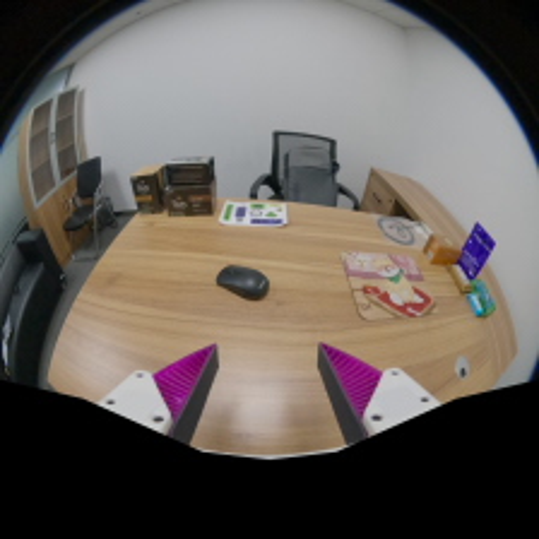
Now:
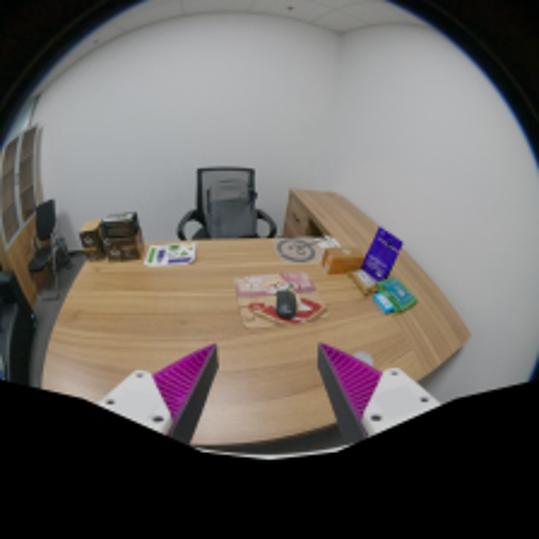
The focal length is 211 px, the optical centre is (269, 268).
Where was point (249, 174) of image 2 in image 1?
[330, 144]
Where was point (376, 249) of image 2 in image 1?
[471, 244]
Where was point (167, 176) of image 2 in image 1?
[235, 139]
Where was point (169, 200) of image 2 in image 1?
[236, 164]
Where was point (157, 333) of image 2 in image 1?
[241, 315]
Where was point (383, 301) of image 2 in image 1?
[476, 303]
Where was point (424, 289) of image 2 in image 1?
[497, 297]
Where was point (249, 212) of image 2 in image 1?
[330, 184]
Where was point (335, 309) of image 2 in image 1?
[442, 304]
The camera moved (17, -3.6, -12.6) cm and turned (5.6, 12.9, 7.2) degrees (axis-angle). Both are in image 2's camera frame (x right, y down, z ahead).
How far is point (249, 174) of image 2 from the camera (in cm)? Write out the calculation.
In image 1: (330, 144)
Lens distortion: too large to triangulate
Estimated depth ≈ 140.9 cm
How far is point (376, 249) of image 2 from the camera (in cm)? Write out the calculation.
In image 1: (471, 244)
Lens distortion: too large to triangulate
Estimated depth ≈ 74.7 cm
